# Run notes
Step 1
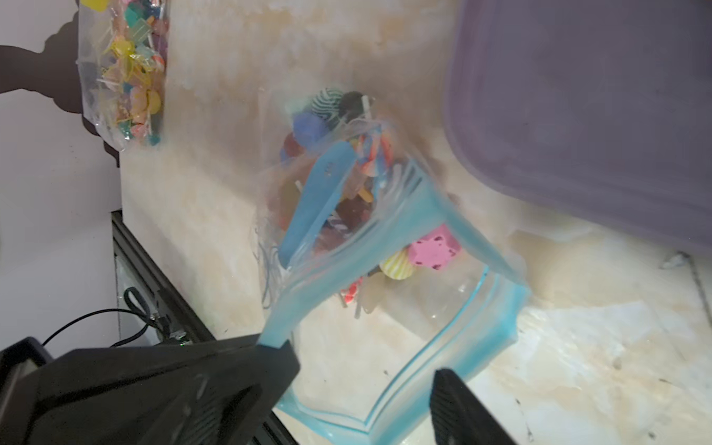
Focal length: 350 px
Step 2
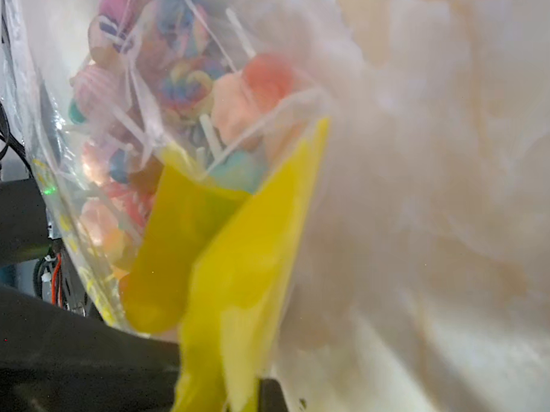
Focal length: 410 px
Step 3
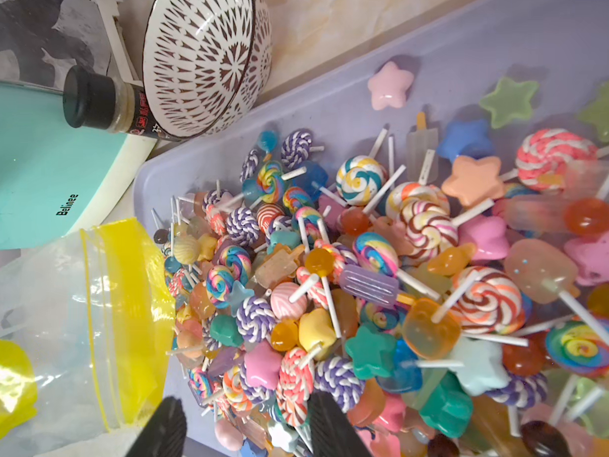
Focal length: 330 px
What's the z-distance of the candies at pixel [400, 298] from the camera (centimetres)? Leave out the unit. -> 17.5
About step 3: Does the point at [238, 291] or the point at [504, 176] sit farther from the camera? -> point at [238, 291]
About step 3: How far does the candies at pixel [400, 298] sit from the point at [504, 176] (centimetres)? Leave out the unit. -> 7.3
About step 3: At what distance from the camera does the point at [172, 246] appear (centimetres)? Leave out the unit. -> 30.2
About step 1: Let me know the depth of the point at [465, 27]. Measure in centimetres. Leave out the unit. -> 14.9
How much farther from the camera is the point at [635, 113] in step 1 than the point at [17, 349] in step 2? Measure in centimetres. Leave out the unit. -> 2.5
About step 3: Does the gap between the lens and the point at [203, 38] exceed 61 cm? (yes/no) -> no
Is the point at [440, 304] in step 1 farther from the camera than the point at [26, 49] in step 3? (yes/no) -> no
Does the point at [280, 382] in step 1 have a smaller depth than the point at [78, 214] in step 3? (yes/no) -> yes
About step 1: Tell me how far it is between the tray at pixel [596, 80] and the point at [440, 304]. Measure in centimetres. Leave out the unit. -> 11.0
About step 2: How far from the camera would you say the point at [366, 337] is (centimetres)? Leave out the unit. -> 11.3
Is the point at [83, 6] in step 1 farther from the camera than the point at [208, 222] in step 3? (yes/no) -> yes
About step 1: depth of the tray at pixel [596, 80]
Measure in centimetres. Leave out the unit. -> 12.7
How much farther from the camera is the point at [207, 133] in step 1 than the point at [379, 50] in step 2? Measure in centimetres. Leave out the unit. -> 21.4
